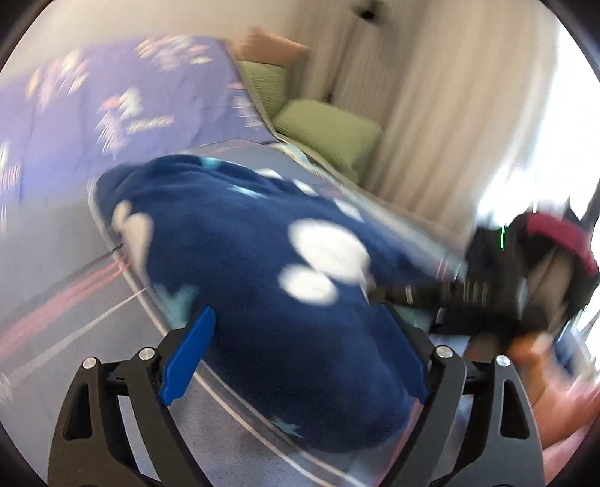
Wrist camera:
Find the depth of the green cushions at (326, 131).
(1) 99.8 centimetres
(2) 194.6 centimetres
1
How far away does the point at (248, 309) sit from the point where this was shot?
(1) 11.0 centimetres
(2) 5.4 centimetres
1
Estimate the distance between the camera and the point at (457, 394).
(1) 6.6 centimetres
(2) 4.4 centimetres
(3) 3.0 centimetres
2
Tell me the distance from the camera to the point at (278, 371).
(1) 5.6 centimetres
(2) 9.9 centimetres
2
